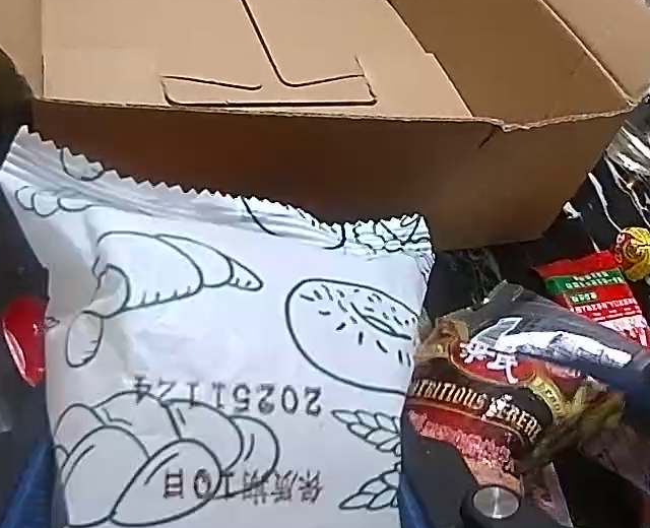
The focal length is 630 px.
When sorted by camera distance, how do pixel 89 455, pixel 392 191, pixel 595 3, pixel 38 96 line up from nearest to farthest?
pixel 89 455
pixel 38 96
pixel 392 191
pixel 595 3

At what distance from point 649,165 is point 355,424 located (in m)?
0.361

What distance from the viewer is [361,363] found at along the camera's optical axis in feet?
0.287

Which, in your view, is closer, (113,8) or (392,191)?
(392,191)

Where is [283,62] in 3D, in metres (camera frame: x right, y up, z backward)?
(-0.020, 0.107, -0.320)

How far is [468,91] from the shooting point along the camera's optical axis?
344mm

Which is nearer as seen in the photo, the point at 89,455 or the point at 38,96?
the point at 89,455

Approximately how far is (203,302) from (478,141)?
5.81 inches

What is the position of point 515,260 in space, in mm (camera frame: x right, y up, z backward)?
(91, 1, -289)

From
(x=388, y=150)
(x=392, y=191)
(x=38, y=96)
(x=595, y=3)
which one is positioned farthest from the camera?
(x=595, y=3)

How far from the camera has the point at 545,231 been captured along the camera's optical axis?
11.75 inches

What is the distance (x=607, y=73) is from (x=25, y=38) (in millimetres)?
234

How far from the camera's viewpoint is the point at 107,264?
0.266ft

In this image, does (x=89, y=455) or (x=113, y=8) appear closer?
(x=89, y=455)

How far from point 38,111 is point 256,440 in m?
0.111

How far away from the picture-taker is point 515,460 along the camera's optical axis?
6.54 inches

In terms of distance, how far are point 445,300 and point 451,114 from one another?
0.126 meters

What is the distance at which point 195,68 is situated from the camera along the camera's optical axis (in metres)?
0.297

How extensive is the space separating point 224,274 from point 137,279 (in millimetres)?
12

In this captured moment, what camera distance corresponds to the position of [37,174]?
0.297 feet

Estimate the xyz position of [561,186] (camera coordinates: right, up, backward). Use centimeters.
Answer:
(10.6, 3.2, -26.2)

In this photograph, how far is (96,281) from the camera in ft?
0.266

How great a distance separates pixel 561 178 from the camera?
25.5cm
